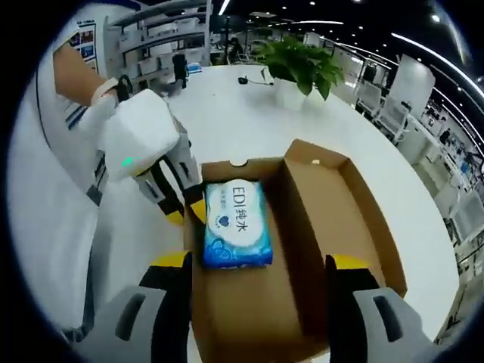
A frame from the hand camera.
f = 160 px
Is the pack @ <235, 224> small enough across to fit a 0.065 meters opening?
no
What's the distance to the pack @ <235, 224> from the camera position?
Looks like 21.3 centimeters.
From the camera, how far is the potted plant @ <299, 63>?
About 42.7 centimeters.
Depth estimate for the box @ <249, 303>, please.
Around 19.2 centimeters.
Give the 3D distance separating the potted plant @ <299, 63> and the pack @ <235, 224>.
Roughly 55.7 centimeters.
